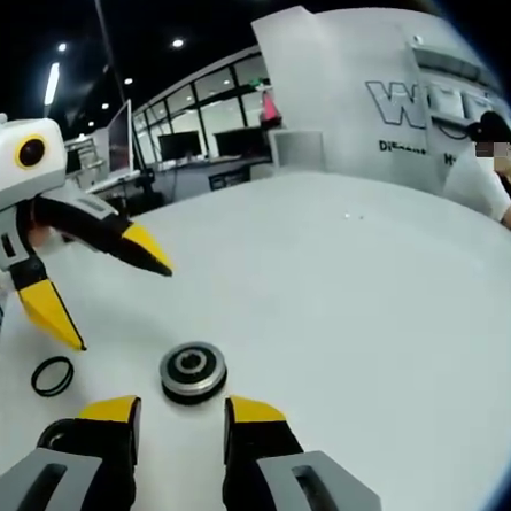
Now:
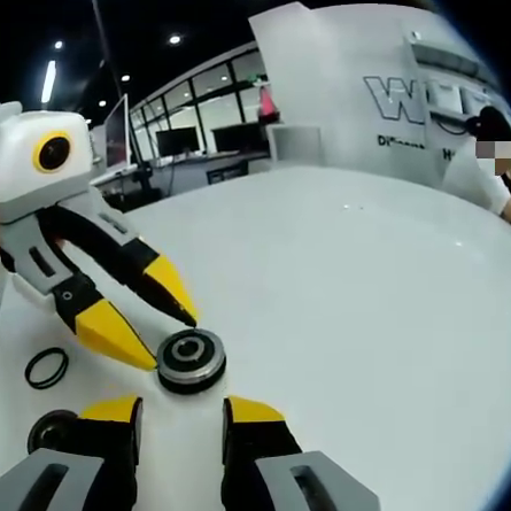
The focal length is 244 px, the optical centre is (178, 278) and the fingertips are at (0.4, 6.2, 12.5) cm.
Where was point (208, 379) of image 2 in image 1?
[210, 391]
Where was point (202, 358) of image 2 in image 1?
[204, 371]
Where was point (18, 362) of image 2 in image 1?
[24, 368]
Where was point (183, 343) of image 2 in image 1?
[186, 356]
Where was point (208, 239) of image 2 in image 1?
[210, 247]
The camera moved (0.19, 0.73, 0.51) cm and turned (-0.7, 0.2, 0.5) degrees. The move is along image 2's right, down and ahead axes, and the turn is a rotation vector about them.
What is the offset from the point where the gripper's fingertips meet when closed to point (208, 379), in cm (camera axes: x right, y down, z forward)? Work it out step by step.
In image 1: (210, 391)
Lens distortion: small
Without the rotation = (210, 391) rotated by (0.7, -0.2, -0.5) degrees = (210, 387)
Disparity in y = 387 - 379 = 8 px, too small to triangulate
Depth ≈ 12.7 cm
Right of the camera ≈ 1.6 cm
Down from the camera ≈ 5.7 cm
From the fingertips = (right, down, depth) - fingertips = (1.6, 5.7, 12.7) - (0.4, 6.2, 12.5) = (1.2, -0.5, 0.2) cm
Between the fingers? yes
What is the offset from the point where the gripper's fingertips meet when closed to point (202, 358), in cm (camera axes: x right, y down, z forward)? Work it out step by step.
In image 1: (204, 371)
Lens distortion: small
Without the rotation = (204, 371) rotated by (0.7, -0.2, -0.5) degrees = (204, 367)
Disparity in y = 367 - 358 = 9 px, too small to triangulate
Depth ≈ 13.4 cm
Right of the camera ≈ 1.4 cm
Down from the camera ≈ 4.6 cm
From the fingertips = (right, down, depth) - fingertips = (1.4, 4.6, 13.4) - (0.4, 6.2, 12.5) = (1.0, -1.6, 0.9) cm
Between the fingers? maybe
